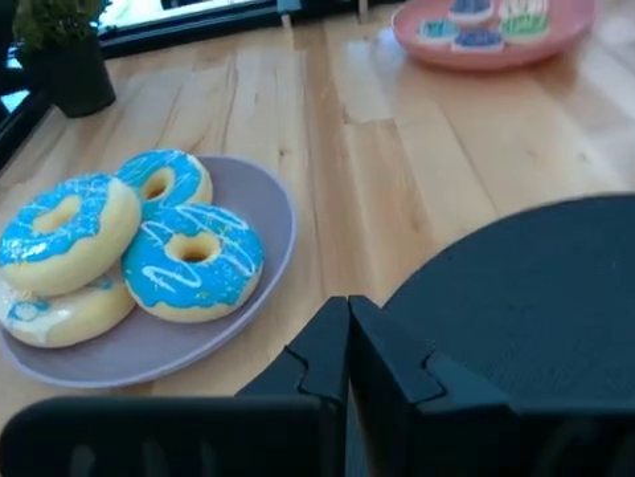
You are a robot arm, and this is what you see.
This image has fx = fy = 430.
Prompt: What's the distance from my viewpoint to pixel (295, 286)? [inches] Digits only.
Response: 10.5

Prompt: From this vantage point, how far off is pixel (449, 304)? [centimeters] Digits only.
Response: 23.9

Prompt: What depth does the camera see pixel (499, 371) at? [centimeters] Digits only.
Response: 20.7

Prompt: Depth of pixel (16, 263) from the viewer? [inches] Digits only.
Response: 8.7

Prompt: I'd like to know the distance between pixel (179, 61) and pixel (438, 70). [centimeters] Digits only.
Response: 34.5

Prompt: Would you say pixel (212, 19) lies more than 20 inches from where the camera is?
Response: Yes

